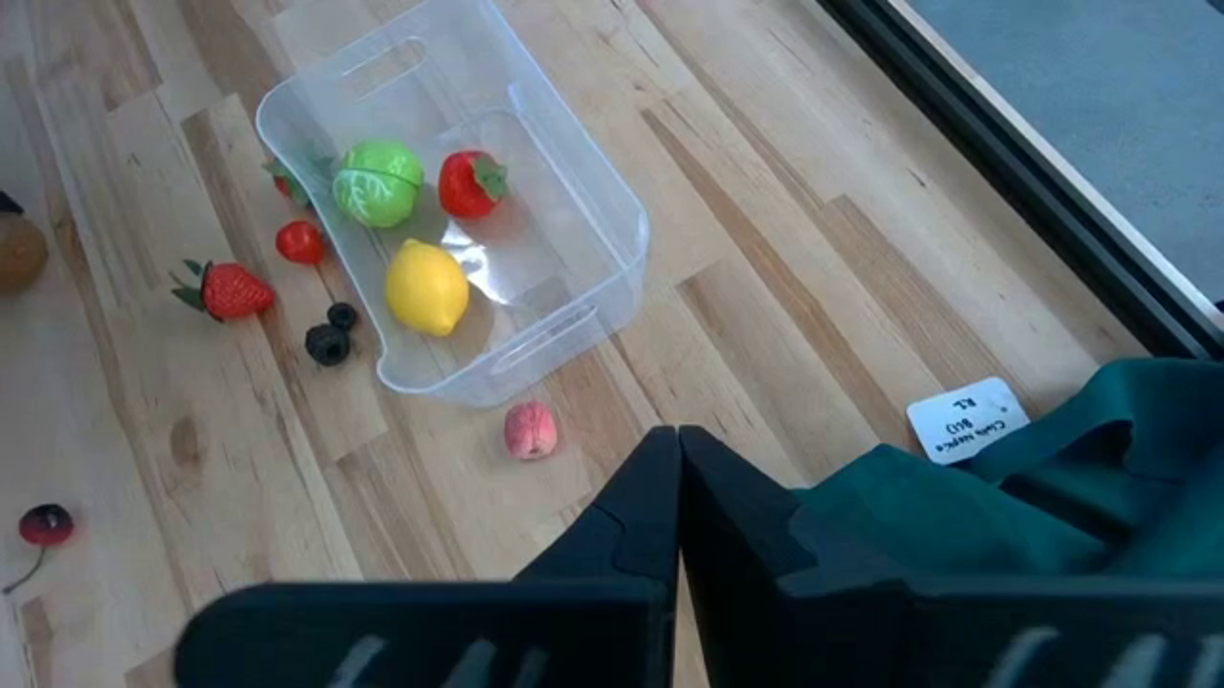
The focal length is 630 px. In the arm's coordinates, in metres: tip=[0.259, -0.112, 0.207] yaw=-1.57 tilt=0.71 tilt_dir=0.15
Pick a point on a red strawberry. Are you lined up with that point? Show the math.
Red strawberry: pixel (469, 186)
Going straight down, the gripper lands at: (694, 530)
Gap right in the picture ≈ -0.126 m
Gap up in the picture ≈ 0.196 m
Picture right, in the arm's axes = (cos(yaw), sin(yaw)) = (cos(-1.57), sin(-1.57)) = (0.001, -1.000)
Picture up, in the arm's axes = (-sin(yaw), cos(yaw)) = (1.000, 0.001)
Move = gap right × picture right + gap up × picture up = -0.126 × (0.001, -1.000) + 0.196 × (1.000, 0.001) = (0.196, 0.126) m
New position = tip + move = (0.259, -0.112) + (0.196, 0.126) = (0.455, 0.014) m
Length of the move = √(0.196² + 0.126²) = 0.233 m
Lined up (within 0.02 m)? 0.233 ≥ 0.02, so no
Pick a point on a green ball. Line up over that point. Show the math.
Green ball: pixel (375, 186)
Going straight down, the gripper lands at: (694, 530)
Gap right in the picture ≈ -0.178 m
Gap up in the picture ≈ 0.191 m
Picture right, in the arm's axes = (cos(yaw), sin(yaw)) = (cos(-1.57), sin(-1.57)) = (0.001, -1.000)
Picture up, in the arm's axes = (-sin(yaw), cos(yaw)) = (1.000, 0.001)
Move = gap right × picture right + gap up × picture up = -0.178 × (0.001, -1.000) + 0.191 × (1.000, 0.001) = (0.191, 0.178) m
New position = tip + move = (0.259, -0.112) + (0.191, 0.178) = (0.450, 0.066) m
Length of the move = √(0.191² + 0.178²) = 0.261 m
Lined up already (within 0.02 m)? 0.261 ≥ 0.02, so no
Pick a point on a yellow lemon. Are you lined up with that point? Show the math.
Yellow lemon: pixel (425, 287)
Going straight down, the gripper lands at: (694, 530)
Gap right in the picture ≈ -0.141 m
Gap up in the picture ≈ 0.125 m
Picture right, in the arm's axes = (cos(yaw), sin(yaw)) = (cos(-1.57), sin(-1.57)) = (0.001, -1.000)
Picture up, in the arm's axes = (-sin(yaw), cos(yaw)) = (1.000, 0.001)
Move = gap right × picture right + gap up × picture up = -0.141 × (0.001, -1.000) + 0.125 × (1.000, 0.001) = (0.125, 0.141) m
New position = tip + move = (0.259, -0.112) + (0.125, 0.141) = (0.384, 0.029) m
Length of the move = √(0.125² + 0.141²) = 0.188 m
Lined up (within 0.02 m)? 0.188 ≥ 0.02, so no
